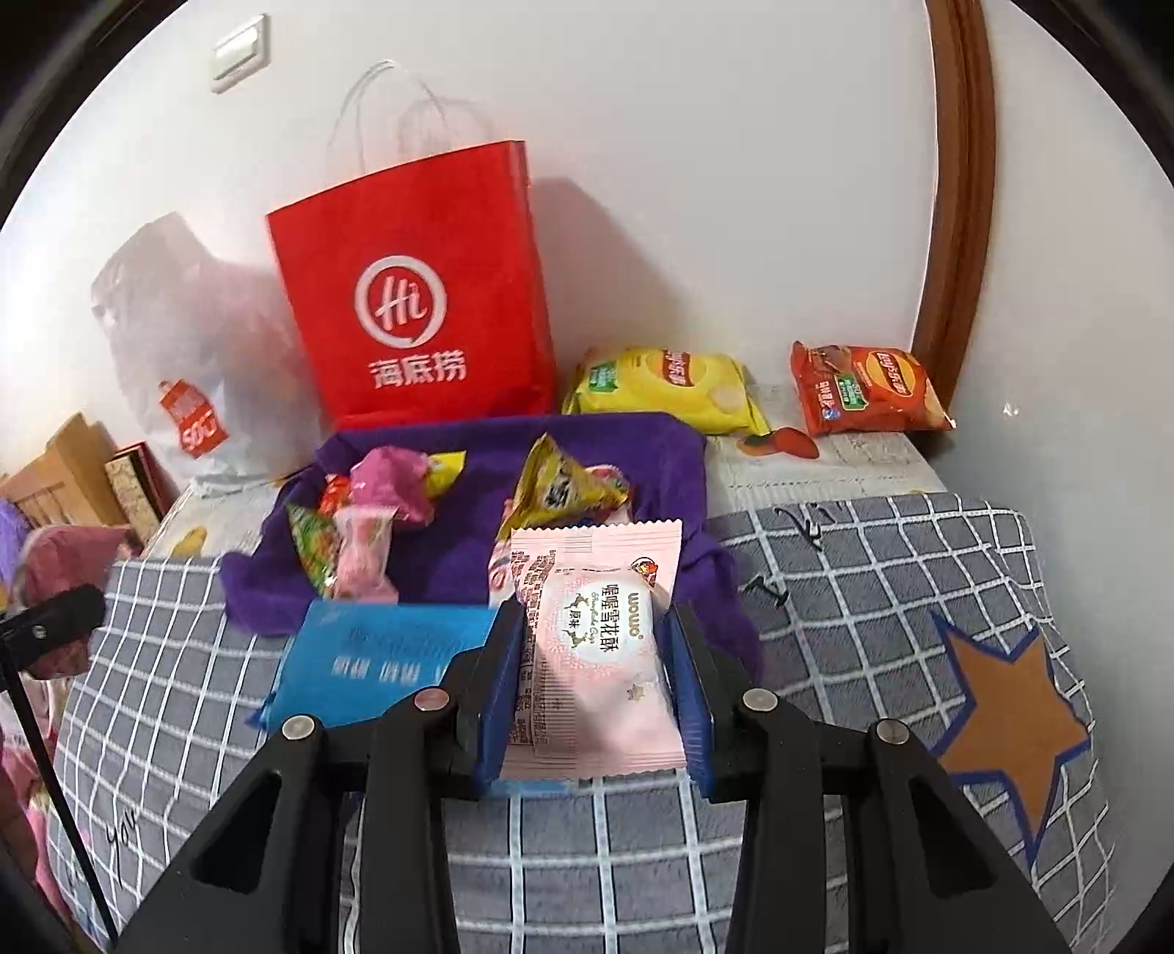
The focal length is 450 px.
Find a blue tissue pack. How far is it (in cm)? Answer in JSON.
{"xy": [382, 654], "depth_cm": 19.5}
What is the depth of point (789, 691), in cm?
22.4
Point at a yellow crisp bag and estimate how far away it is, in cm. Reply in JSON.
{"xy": [668, 386], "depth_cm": 41.4}
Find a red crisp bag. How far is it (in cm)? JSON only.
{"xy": [866, 390], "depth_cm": 41.1}
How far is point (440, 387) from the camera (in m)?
0.382
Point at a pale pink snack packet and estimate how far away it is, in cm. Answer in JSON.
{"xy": [599, 646], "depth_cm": 10.2}
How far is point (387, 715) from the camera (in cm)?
6.9
